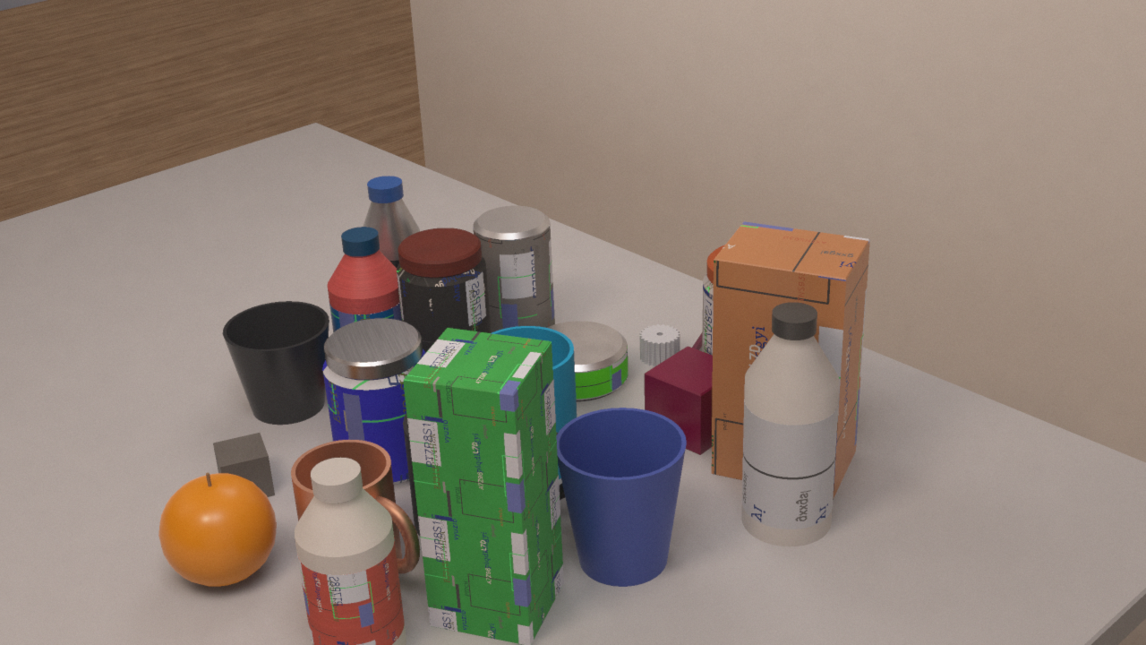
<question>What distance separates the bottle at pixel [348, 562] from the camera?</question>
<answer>85.3 centimeters</answer>
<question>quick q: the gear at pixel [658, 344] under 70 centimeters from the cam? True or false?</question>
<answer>False</answer>
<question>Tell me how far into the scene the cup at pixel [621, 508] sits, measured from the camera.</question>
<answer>92.1 centimeters</answer>
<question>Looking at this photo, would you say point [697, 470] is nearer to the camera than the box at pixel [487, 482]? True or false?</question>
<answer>False</answer>
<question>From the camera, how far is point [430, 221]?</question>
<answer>151.5 centimeters</answer>
